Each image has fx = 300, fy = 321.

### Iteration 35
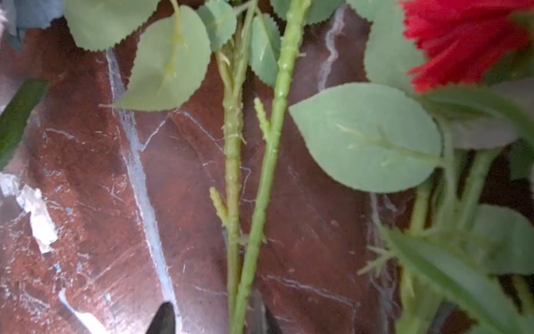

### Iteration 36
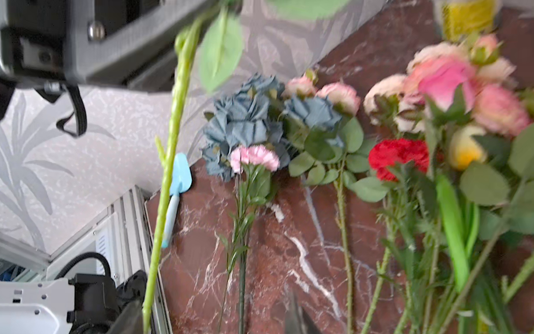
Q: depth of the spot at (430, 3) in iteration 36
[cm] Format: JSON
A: {"result_cm": 60.3}
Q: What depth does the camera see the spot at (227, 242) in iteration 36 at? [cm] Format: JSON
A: {"result_cm": 50.3}
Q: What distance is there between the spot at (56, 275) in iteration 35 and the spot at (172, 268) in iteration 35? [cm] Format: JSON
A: {"result_cm": 5.6}
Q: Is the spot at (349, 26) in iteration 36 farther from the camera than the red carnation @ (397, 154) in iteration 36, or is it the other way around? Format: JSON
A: {"result": "spot at (349, 26) in iteration 36"}
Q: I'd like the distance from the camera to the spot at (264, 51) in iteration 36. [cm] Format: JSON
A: {"result_cm": 65.4}
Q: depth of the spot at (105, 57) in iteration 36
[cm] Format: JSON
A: {"result_cm": 12.4}
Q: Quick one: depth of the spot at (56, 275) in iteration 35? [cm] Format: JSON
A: {"result_cm": 12.5}
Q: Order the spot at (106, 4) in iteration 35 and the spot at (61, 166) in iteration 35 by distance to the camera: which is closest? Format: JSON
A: {"result": "spot at (106, 4) in iteration 35"}
